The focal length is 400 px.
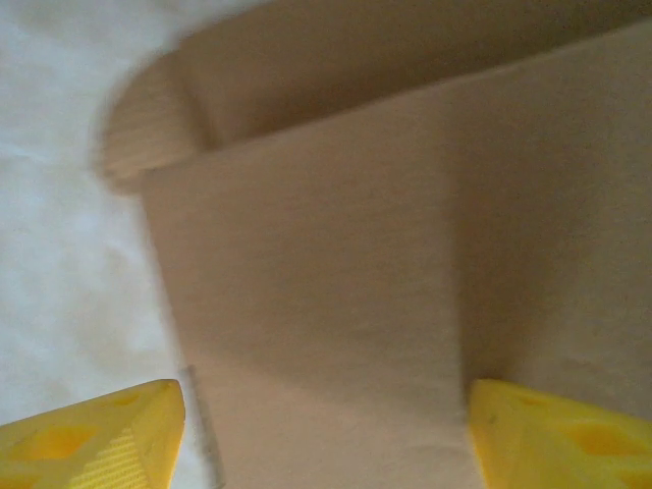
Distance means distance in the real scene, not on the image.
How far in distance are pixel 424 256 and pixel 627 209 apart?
39 millimetres

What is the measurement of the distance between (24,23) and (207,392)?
187 millimetres

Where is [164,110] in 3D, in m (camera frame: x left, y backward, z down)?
(0.066, -0.163, -0.057)

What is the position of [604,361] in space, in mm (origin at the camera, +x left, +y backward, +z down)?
(-57, -82, 23)

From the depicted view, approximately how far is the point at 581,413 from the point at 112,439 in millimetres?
82

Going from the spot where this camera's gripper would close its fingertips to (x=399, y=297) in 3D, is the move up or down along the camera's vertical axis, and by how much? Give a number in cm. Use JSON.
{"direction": "up", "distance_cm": 2.4}

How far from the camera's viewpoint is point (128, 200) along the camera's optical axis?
176 mm

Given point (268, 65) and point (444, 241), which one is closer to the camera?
point (444, 241)

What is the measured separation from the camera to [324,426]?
0.326ft

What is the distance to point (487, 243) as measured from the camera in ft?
0.276

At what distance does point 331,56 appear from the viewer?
139 millimetres

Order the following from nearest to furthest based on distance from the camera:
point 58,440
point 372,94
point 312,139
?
point 58,440, point 312,139, point 372,94

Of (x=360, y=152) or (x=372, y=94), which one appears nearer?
(x=360, y=152)

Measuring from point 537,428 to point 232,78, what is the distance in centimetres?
14.6

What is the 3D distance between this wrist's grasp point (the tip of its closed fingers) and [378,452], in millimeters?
19

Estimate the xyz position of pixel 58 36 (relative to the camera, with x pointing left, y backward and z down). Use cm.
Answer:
(11.7, -17.3, -9.3)

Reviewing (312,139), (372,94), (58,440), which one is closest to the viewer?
(58,440)

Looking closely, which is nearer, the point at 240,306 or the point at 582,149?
the point at 582,149

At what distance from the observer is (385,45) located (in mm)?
133

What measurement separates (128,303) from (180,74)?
104mm

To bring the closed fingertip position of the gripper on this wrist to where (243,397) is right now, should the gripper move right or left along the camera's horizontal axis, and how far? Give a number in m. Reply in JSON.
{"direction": "left", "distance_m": 0.022}

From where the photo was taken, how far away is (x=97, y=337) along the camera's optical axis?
19.5 cm

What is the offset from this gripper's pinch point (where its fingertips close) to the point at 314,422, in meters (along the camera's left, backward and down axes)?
(0.004, -0.007, 0.008)

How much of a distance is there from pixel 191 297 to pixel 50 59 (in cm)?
14.8

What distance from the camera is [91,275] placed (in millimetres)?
190

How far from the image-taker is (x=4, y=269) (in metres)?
0.208

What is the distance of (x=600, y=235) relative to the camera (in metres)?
0.078
